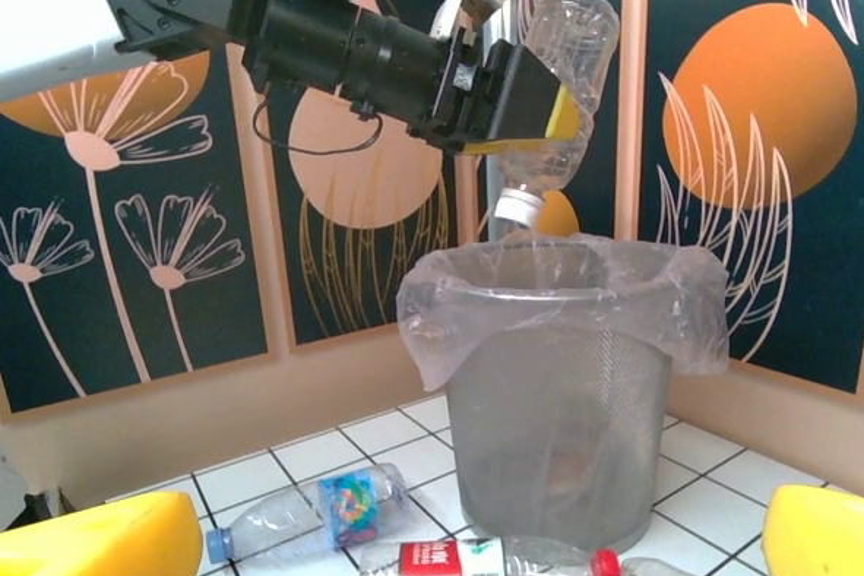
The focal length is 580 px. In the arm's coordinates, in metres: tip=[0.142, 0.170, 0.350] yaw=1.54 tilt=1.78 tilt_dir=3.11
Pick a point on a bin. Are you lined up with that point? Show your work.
Bin: at (550, 338)
Going straight down, the gripper lands: below the picture
Gap right in the picture ≈ 0.059 m
Gap up in the picture ≈ 0.378 m
Picture right, in the arm's axes = (cos(yaw), sin(yaw)) = (cos(1.54), sin(1.54)) = (0.031, 1.000)
Picture up, in the arm's axes = (-sin(yaw), cos(yaw)) = (-1.000, 0.031)
Move = gap right · picture right + gap up · picture up = 0.059 · (0.031, 1.000) + 0.378 · (-1.000, 0.031) = (-0.376, 0.071) m
Target = tip + move = (0.142, 0.170) + (-0.376, 0.071) = (-0.234, 0.241) m
Distance to move = √((-0.376)² + 0.071²) = 0.383 m
Lined up (within 0.02 m)? 0.383 ≥ 0.02, so no
